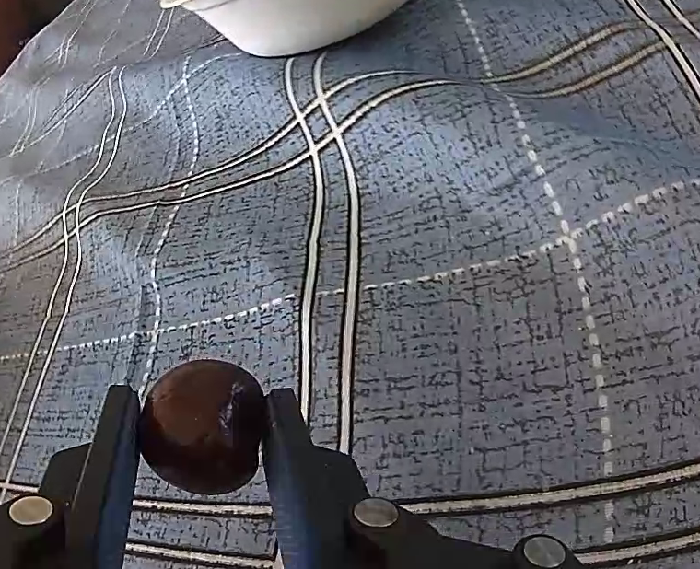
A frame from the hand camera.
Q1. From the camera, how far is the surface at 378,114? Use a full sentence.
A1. The range from the camera to the surface at 378,114 is 198 mm.

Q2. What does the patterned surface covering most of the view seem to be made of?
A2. Woven fabric

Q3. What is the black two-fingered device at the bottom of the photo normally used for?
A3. Gripping and picking up objects

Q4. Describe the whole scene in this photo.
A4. A black two-fingered gripper at the bottom left holds a shiny, dark reddish-brown round object. Beneath it is a rumpled blue-grey cloth patterned with pale solid and dashed lines. Part of a white container shows at the top edge.

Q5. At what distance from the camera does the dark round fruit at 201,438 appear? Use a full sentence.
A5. The image puts the dark round fruit at 201,438 at a depth of 103 mm.

